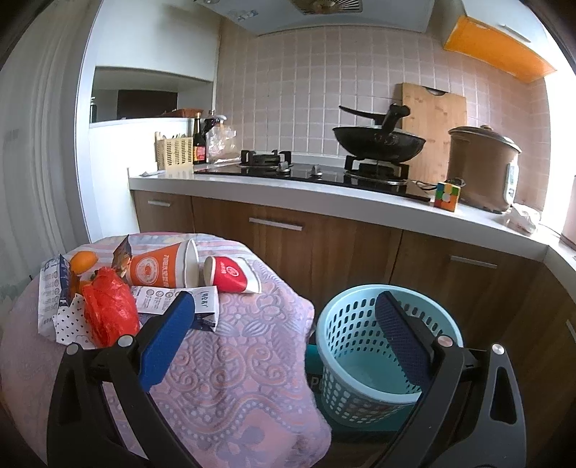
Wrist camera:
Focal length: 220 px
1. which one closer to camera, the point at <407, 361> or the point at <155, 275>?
the point at <407, 361>
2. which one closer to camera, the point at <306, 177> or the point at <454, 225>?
the point at <454, 225>
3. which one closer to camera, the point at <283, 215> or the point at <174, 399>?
the point at <174, 399>
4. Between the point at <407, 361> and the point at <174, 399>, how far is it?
about 22.1 cm
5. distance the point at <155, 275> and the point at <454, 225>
about 55.4 cm
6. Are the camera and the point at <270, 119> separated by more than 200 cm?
no
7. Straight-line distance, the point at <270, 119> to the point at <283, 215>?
about 73.9 cm
